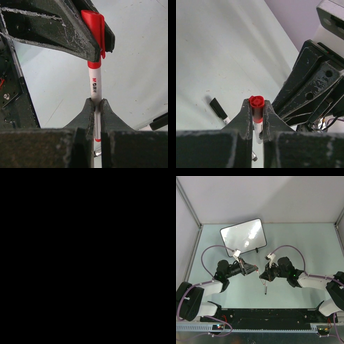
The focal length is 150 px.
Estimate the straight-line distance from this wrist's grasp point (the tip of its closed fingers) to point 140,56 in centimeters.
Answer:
13.1

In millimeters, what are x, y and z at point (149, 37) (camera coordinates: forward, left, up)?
(234, -106, 75)

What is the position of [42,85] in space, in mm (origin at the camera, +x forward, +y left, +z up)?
(336, 88, -3)

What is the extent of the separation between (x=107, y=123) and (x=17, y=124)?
310 mm

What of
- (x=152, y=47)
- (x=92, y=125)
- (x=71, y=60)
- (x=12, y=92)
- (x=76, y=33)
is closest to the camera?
(x=92, y=125)

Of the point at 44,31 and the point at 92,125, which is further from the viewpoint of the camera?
the point at 44,31

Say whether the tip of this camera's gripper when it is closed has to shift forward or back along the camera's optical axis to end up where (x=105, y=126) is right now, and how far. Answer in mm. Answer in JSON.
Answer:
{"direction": "back", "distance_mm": 69}

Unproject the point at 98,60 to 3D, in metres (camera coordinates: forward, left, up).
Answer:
(0.109, -0.011, 0.017)

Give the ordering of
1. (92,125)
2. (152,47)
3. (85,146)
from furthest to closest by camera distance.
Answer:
(152,47) > (92,125) > (85,146)

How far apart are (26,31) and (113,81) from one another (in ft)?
0.521

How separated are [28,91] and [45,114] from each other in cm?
8.1

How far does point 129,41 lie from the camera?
0.252 m

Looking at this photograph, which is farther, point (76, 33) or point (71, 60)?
point (71, 60)

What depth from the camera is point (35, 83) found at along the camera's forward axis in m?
0.349

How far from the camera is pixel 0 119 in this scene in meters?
0.377

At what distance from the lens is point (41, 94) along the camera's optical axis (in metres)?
0.332

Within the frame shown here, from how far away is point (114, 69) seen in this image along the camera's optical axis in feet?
0.837

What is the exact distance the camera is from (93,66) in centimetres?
11.7

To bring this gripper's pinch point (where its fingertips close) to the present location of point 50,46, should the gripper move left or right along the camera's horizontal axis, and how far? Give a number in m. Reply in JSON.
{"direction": "left", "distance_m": 0.041}

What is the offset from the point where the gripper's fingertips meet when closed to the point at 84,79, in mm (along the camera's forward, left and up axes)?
(135, 13, 27)

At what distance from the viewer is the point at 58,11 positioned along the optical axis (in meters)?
0.103

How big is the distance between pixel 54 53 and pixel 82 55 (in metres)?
0.240

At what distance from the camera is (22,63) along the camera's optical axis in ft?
1.285

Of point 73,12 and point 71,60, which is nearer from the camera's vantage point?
point 73,12

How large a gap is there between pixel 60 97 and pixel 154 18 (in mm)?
221

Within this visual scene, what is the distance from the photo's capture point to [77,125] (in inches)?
3.27

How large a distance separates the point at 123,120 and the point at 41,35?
169 millimetres
